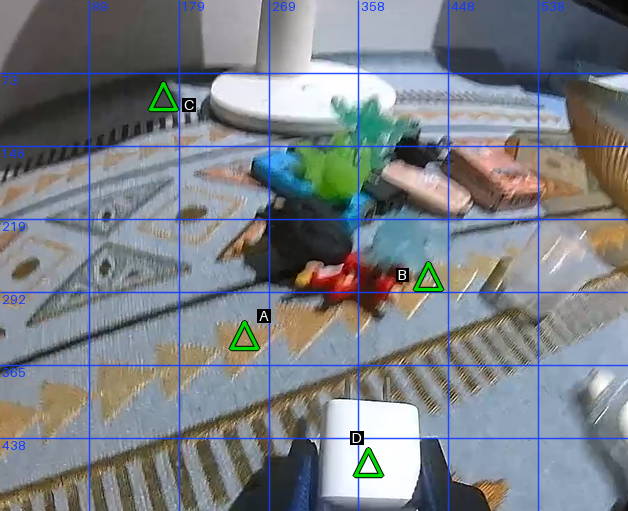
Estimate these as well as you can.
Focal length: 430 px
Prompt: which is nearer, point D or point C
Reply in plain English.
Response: Point D, by the look of it.

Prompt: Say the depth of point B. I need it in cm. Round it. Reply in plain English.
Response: 20 centimeters or so.

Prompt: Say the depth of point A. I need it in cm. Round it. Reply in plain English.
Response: Maybe 17 centimeters.

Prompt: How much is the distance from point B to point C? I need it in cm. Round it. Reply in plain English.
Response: Best guess: 30 centimeters.

